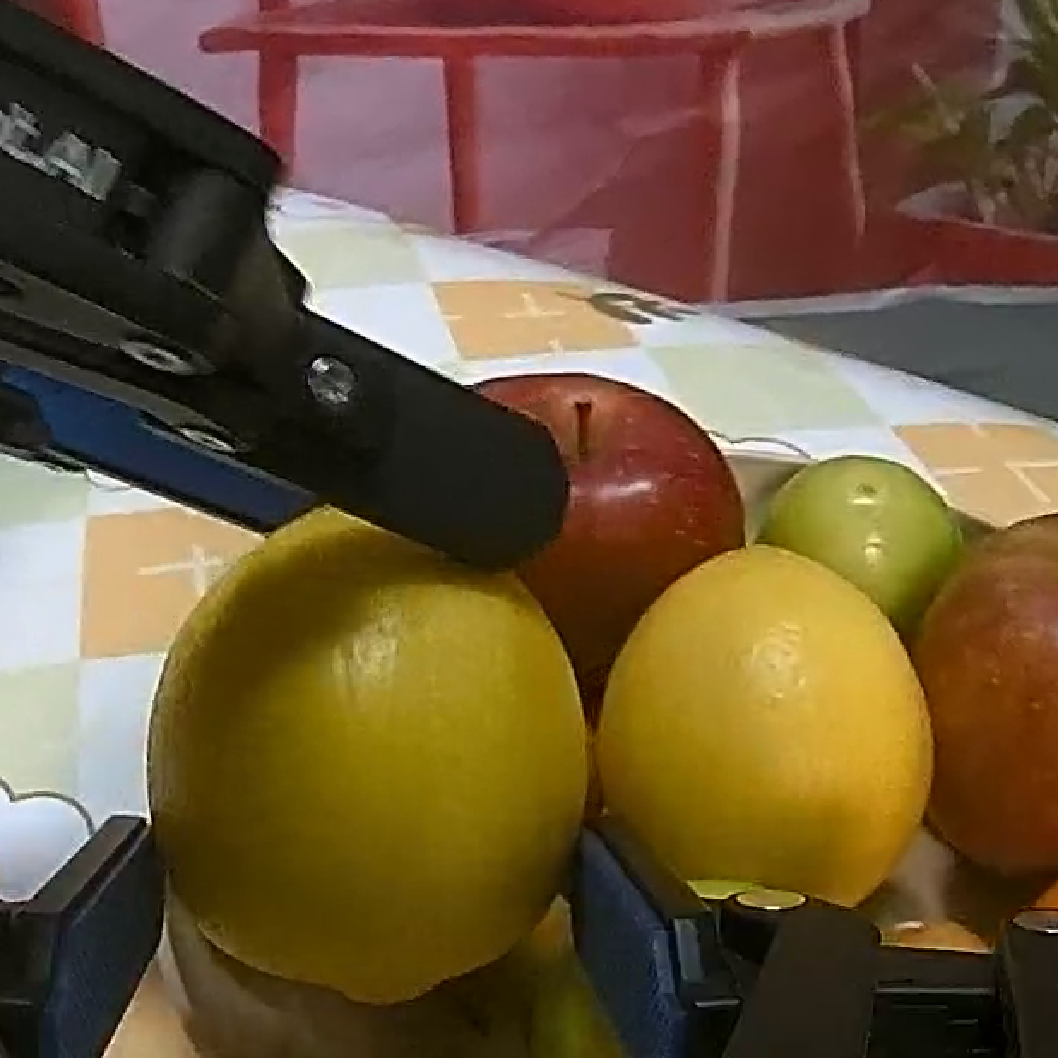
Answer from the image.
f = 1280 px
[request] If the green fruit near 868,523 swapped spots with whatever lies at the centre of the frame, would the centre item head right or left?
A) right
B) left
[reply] A)
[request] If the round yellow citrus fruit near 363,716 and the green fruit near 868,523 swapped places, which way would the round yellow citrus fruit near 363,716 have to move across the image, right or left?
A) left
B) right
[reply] B)
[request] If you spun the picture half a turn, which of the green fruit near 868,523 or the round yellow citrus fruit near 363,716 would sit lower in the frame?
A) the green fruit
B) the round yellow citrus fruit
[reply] A)
